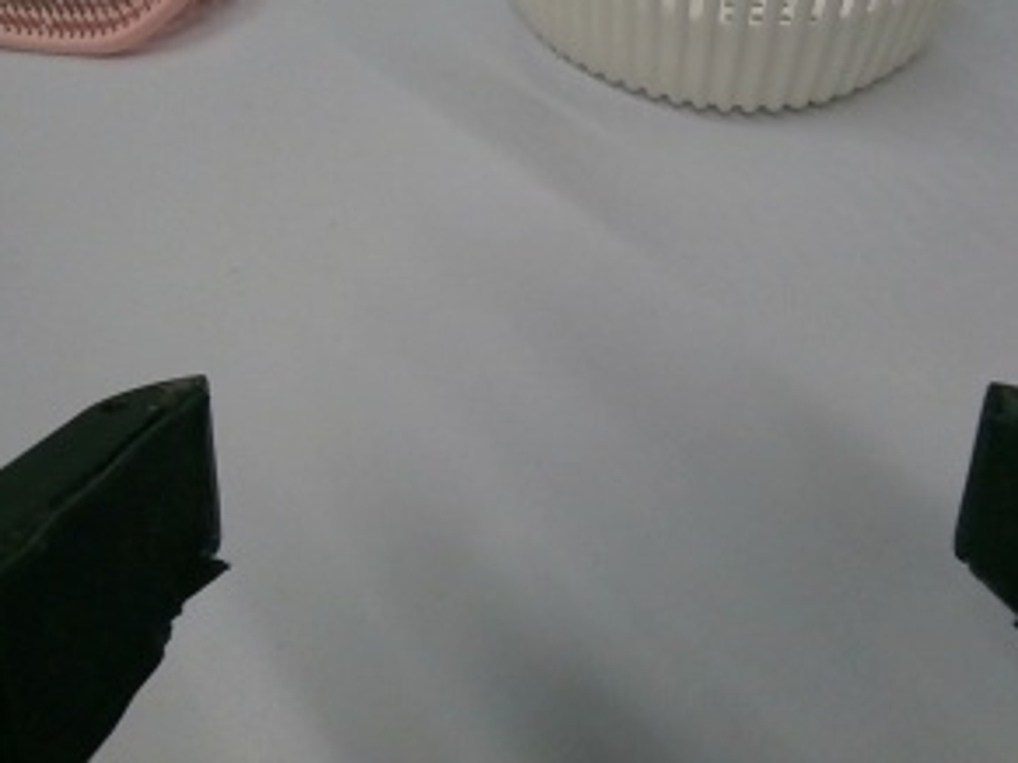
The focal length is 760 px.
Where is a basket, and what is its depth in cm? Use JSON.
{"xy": [743, 19], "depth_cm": 20.1}
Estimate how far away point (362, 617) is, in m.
0.151
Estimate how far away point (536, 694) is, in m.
0.139
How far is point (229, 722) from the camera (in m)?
0.142
